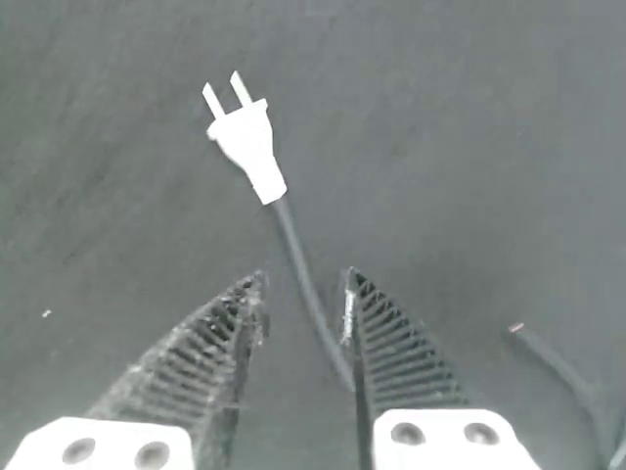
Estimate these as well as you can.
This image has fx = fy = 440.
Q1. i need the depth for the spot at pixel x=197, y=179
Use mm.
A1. About 193 mm

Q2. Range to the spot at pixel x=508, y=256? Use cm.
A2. About 23.6 cm

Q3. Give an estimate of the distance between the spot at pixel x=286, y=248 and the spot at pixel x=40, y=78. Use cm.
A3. About 12.1 cm

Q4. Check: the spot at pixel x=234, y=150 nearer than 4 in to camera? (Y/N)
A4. N

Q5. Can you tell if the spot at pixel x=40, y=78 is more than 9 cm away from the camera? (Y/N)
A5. Y

